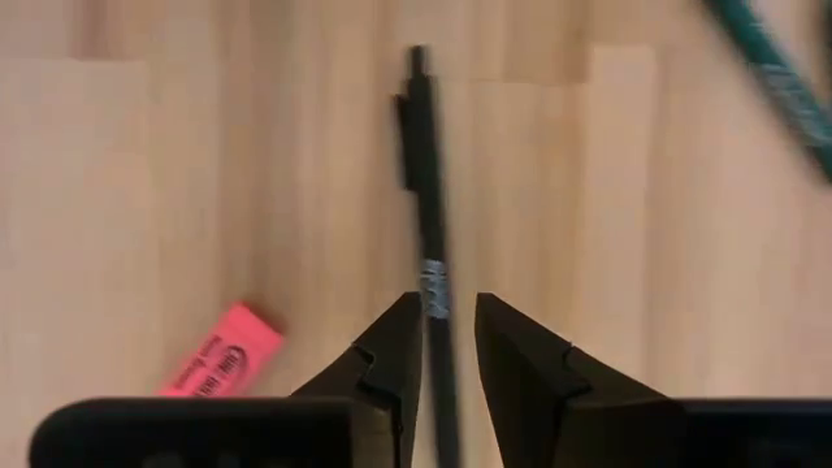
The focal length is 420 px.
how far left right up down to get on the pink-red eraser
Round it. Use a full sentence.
For the TCP to aim directly at the pink-red eraser, the required in-plane correction is 7 cm left and 3 cm down.
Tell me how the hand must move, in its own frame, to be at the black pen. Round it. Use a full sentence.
The displacement from the fingertips to the black pen in the end-effector frame is 1 cm left, 1 cm up and 3 cm forward.
